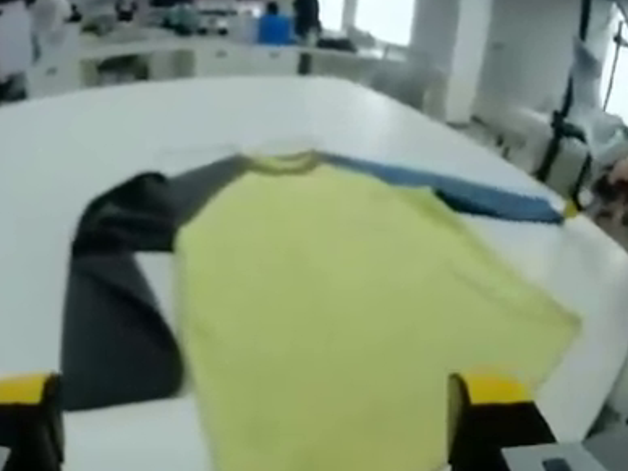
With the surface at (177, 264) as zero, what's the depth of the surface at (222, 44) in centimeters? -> 177.2
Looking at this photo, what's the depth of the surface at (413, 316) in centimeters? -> 27.5
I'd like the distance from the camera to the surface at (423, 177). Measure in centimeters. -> 51.6
